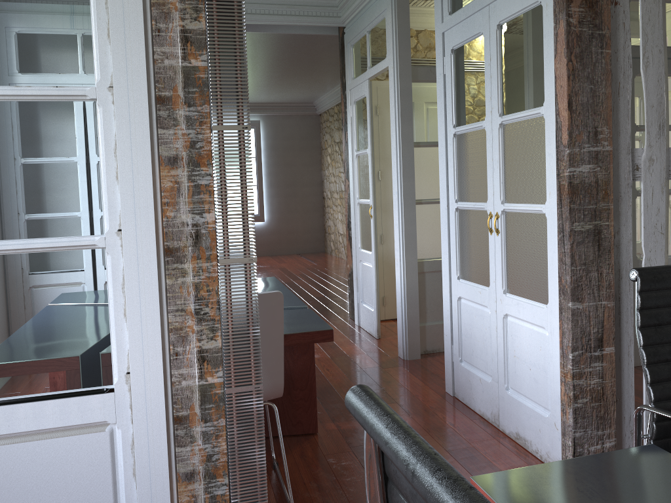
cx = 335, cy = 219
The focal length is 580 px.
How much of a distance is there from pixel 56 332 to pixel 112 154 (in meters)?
0.54

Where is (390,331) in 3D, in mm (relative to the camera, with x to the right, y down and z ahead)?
(486, 1002, 5158)

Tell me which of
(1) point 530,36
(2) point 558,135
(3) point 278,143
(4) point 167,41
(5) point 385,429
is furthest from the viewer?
(3) point 278,143

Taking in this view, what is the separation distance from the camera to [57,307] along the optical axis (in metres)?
1.68

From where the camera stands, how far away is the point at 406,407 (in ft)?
11.1

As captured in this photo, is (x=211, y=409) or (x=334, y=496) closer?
(x=211, y=409)

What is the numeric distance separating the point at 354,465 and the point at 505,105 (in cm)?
186

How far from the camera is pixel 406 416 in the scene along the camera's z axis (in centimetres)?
326

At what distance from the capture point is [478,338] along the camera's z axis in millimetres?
3215

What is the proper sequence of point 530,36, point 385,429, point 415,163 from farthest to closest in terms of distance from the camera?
1. point 415,163
2. point 530,36
3. point 385,429

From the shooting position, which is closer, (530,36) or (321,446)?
(530,36)

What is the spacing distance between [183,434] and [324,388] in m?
2.10

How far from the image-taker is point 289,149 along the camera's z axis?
1158 cm

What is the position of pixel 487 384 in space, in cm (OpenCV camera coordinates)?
(82, 89, 312)

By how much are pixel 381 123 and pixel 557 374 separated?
3.40 m

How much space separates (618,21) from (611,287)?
3.05ft

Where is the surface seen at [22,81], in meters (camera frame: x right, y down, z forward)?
(-0.88, -0.39, 1.64)

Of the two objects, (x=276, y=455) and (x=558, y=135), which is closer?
(x=558, y=135)

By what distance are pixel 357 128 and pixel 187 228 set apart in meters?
3.63

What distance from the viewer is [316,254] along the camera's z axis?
11.5m

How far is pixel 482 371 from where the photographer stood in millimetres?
3203

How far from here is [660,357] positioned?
5.46ft

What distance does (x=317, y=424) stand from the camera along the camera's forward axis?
10.0 feet
